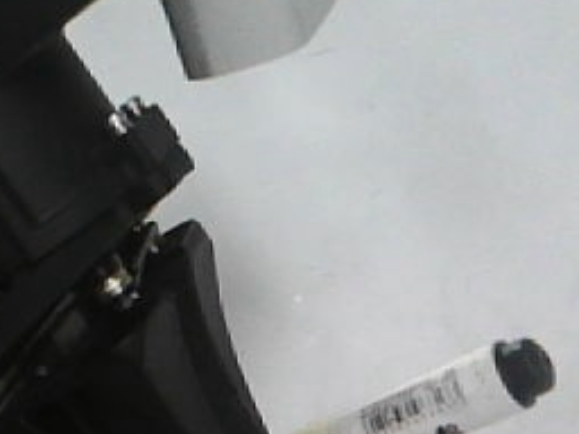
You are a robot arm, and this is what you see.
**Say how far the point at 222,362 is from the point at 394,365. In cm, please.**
9 centimeters.

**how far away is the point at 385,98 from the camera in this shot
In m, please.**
0.40 meters.

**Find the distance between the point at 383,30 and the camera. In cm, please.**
42 centimeters.

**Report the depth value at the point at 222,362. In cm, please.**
26 centimeters.

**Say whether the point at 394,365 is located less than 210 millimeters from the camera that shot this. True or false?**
False.

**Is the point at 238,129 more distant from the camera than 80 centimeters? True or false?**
False.

